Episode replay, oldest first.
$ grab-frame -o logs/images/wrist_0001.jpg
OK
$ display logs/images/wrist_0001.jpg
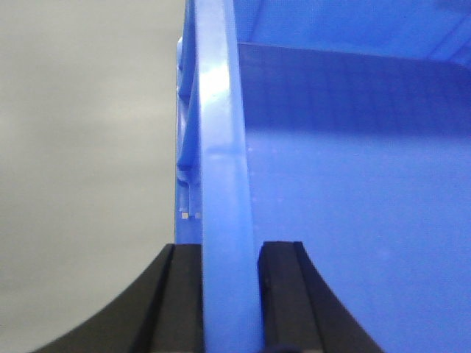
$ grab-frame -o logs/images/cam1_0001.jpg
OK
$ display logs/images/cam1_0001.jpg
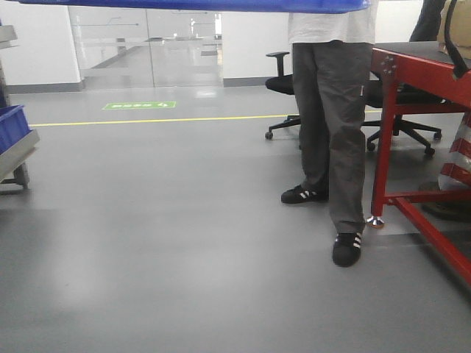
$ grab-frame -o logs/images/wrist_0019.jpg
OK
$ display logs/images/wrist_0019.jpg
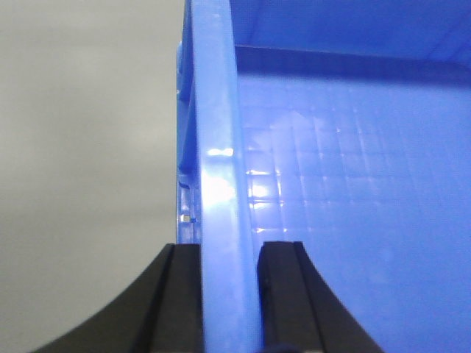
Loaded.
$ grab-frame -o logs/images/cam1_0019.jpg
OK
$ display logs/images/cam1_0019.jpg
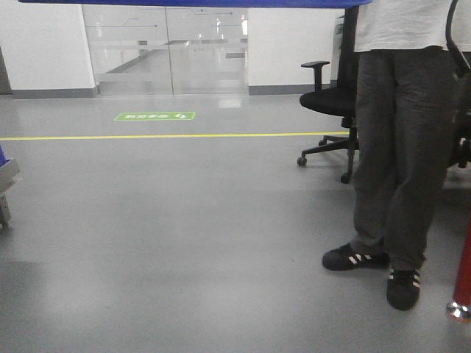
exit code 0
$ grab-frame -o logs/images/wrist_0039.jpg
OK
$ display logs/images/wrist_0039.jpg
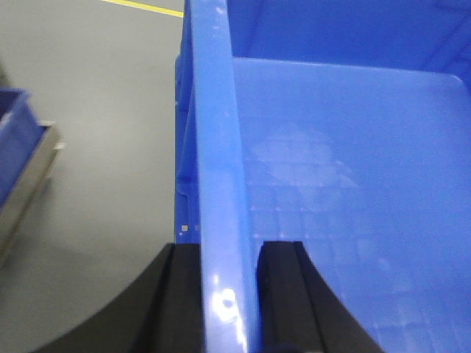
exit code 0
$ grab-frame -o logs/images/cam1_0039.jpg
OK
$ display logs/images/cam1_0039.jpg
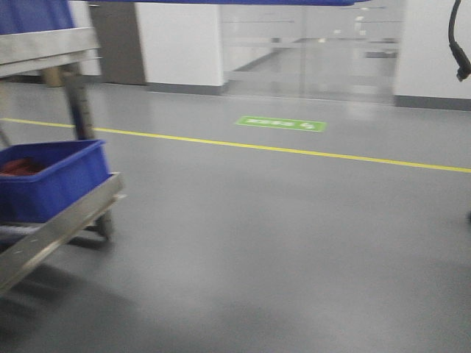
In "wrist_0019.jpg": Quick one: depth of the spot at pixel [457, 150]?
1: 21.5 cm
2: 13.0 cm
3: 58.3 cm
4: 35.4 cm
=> 4: 35.4 cm
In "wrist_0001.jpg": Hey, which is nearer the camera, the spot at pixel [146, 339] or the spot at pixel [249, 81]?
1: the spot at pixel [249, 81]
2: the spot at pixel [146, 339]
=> 2: the spot at pixel [146, 339]
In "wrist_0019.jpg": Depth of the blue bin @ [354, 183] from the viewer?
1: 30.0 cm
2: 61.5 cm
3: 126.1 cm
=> 1: 30.0 cm
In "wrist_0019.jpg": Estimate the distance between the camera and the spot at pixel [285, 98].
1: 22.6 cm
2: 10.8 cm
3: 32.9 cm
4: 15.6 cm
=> 3: 32.9 cm
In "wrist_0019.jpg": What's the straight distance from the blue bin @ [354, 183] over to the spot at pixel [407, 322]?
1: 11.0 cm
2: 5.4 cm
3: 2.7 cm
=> 1: 11.0 cm
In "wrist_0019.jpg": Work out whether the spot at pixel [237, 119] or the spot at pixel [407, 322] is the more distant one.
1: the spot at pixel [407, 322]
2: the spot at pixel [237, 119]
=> 1: the spot at pixel [407, 322]
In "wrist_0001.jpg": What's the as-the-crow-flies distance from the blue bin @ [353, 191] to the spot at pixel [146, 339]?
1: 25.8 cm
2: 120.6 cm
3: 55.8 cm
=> 1: 25.8 cm
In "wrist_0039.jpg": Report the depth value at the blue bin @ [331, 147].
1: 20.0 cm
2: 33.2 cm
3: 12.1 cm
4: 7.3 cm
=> 2: 33.2 cm
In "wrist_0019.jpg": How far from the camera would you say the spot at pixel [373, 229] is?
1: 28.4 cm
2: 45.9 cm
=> 1: 28.4 cm
